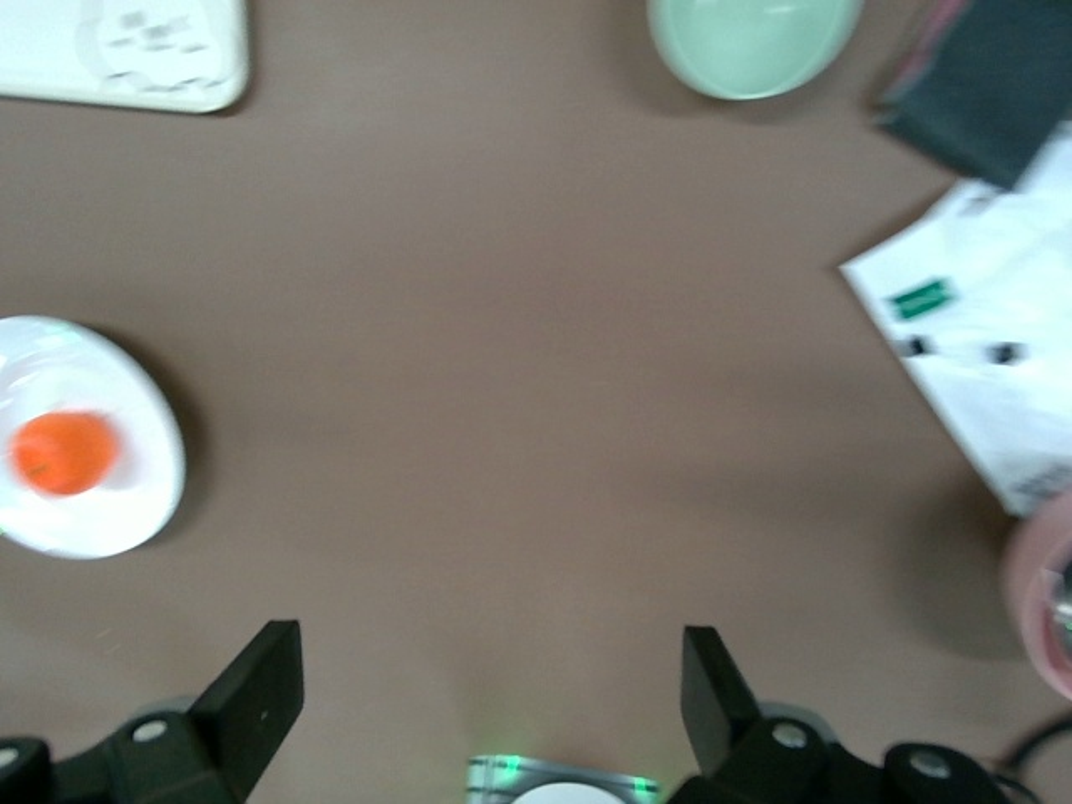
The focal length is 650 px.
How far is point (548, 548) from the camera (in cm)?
59.2
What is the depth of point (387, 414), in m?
0.567
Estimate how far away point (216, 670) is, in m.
0.671
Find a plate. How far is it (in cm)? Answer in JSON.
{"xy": [57, 367], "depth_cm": 57.3}
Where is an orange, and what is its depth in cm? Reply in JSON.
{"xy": [64, 451], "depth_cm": 54.4}
